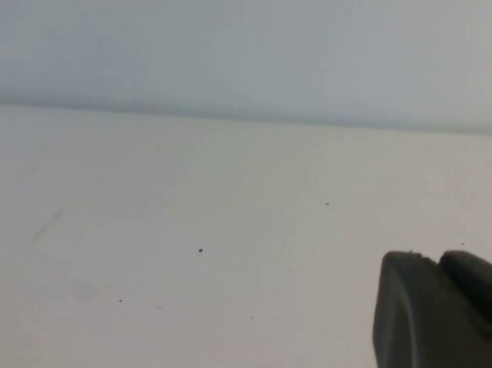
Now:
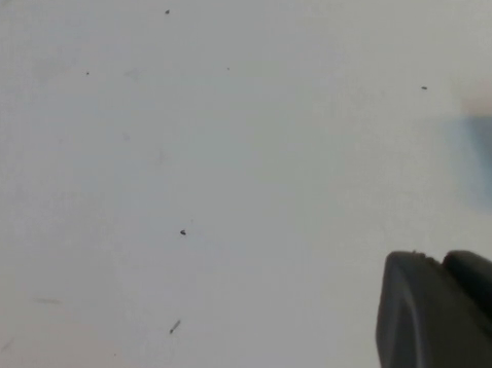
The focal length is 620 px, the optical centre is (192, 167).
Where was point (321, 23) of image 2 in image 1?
[344, 288]
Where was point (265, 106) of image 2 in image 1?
[286, 365]
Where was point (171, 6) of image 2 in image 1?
[206, 247]
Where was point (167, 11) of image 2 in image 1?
[202, 251]
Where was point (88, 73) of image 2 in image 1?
[122, 301]
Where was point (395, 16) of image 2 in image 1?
hidden
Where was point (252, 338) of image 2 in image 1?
out of view
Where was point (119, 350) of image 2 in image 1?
out of view
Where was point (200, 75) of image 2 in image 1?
[226, 321]
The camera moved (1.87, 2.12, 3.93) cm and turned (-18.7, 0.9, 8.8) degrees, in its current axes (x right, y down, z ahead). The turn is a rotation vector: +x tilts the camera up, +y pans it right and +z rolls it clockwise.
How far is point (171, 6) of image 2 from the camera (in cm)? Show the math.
Same point in image 1: (206, 247)
Lens distortion: small
With the camera's turn undone = (206, 247) rotated by (18.7, -0.9, -8.8) degrees = (193, 41)
Parallax in y = 41 − 6 = 35 px
Pixels from centre = 41 − 167 = -126 px
Depth = (focal length × move down − pixels from centre × move ahead) / parallax = (620 × 2.12 − (-126) × 3.93) / 35 = (1314.4 − (-495.18)) / 35 = 1809.58 / 35 = 51.7 cm
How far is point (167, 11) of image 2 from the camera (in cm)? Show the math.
Same point in image 1: (202, 251)
Lens distortion: small
With the camera's turn undone = (202, 251) rotated by (18.7, -0.9, -8.8) degrees = (189, 46)
Parallax in y = 46 − 11 = 35 px
Pixels from centre = 46 − 167 = -121 px
Depth = (focal length × move down − pixels from centre × move ahead) / parallax = (620 × 2.12 − (-121) × 3.93) / 35 = (1314.4 − (-475.53)) / 35 = 1789.93 / 35 = 51.1 cm
